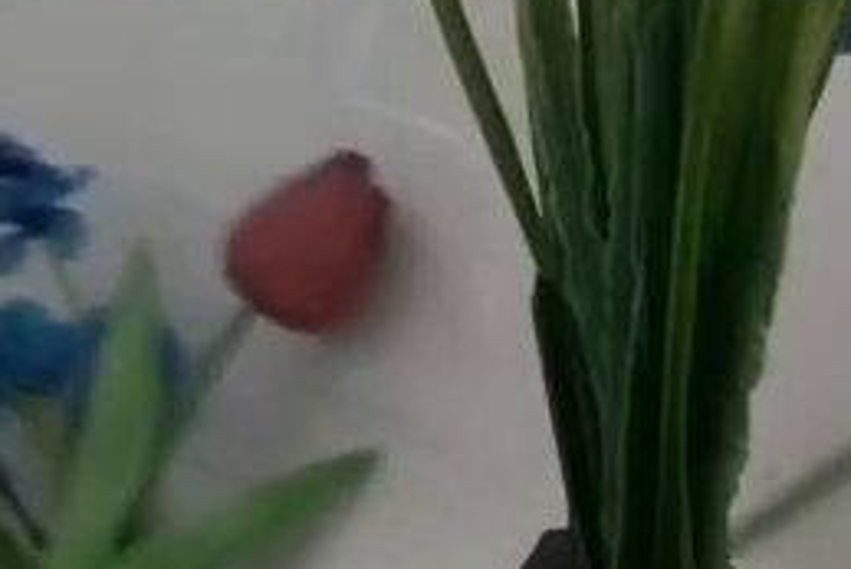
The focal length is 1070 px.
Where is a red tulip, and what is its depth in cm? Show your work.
Pixel: (307, 238)
Endpoints: (251, 304), (382, 195)
Size in pixels = √((382 − 251)² + (304 − 195)²) = 170 px
Physical size ≈ 4.1 cm
Distance from the camera = focal length × physical size / size in pixels = 1070 × 4.1 / 170 = 25.8 cm
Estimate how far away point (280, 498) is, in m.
0.259
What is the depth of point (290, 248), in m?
0.247
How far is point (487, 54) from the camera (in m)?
0.277
